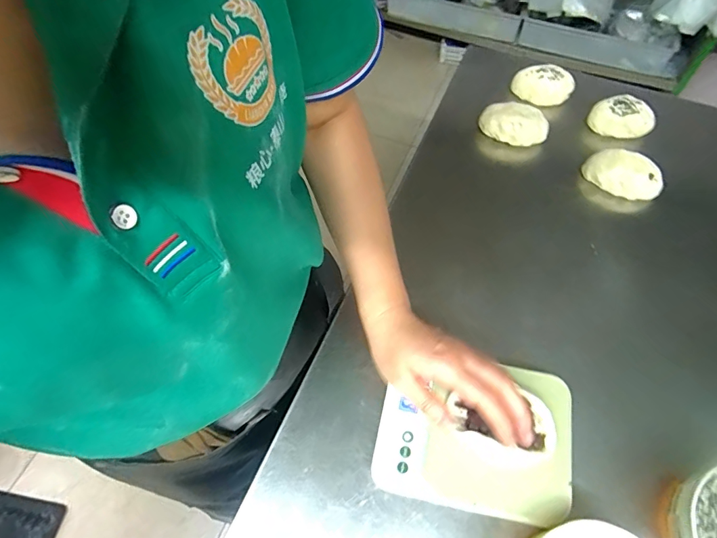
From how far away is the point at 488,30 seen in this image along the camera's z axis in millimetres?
1828

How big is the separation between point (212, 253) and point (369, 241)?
196mm

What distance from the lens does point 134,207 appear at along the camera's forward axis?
0.194 metres

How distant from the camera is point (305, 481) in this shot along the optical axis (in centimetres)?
45.1

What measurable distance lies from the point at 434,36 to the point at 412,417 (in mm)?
2017

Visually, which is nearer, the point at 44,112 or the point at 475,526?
the point at 44,112

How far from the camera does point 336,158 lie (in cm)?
39.5

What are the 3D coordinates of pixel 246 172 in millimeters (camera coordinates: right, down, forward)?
(-56, -49, 221)

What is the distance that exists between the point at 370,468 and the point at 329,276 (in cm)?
20.8

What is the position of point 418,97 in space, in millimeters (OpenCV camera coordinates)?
(297, -849, 2112)

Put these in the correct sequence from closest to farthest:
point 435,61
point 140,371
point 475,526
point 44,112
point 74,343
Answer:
point 44,112
point 74,343
point 140,371
point 475,526
point 435,61

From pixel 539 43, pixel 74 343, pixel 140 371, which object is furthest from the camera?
pixel 539 43

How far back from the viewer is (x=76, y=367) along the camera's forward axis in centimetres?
20.9

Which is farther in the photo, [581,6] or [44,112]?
[581,6]

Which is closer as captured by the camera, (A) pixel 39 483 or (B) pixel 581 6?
(A) pixel 39 483

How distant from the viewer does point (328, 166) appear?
397mm

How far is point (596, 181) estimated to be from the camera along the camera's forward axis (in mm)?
605

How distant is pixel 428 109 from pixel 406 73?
0.717 feet

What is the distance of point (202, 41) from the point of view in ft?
0.626

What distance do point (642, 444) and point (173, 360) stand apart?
0.487 metres

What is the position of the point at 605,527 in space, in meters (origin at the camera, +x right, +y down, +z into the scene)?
(0.213, 0.222, 0.360)

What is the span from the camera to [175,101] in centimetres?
18.5

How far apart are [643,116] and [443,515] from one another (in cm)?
62.0
